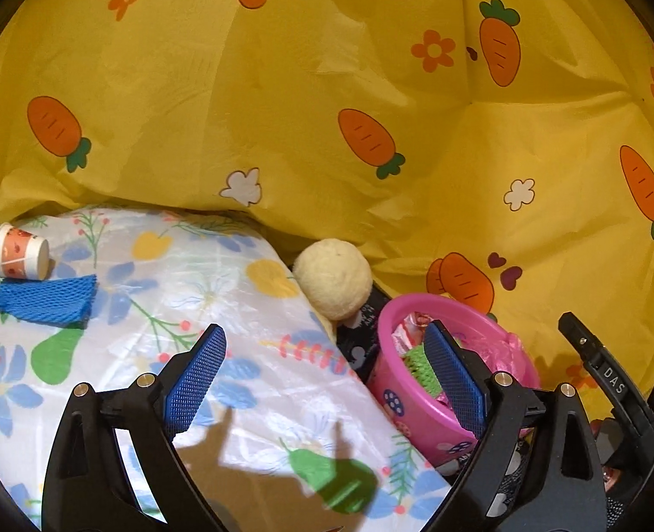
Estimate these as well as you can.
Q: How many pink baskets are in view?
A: Just one
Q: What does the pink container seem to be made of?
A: Plastic
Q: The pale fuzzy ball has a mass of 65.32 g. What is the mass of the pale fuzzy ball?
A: 65.32 g
Q: Please identify which of the spot at pixel x=158, y=316 and the pale fuzzy ball at x=332, y=284 is nearest the camera.
A: spot at pixel x=158, y=316
Q: quick q: the spot at pixel x=150, y=283 farther from cam than the spot at pixel x=536, y=232? Write 1 for yes and 0 for no.
A: 0
Q: Distance between the floral sheet at x=250, y=309 and the pale fuzzy ball at x=332, y=284 please
Measure in centimeters. Leave out the unit.
A: 15.2
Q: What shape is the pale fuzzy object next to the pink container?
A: It is round, like a ball.
Q: The floral sheet at x=250, y=309 closer than the yellow carrot-print cloth at x=328, y=110? Write 1 for yes and 0 for no.
A: 1
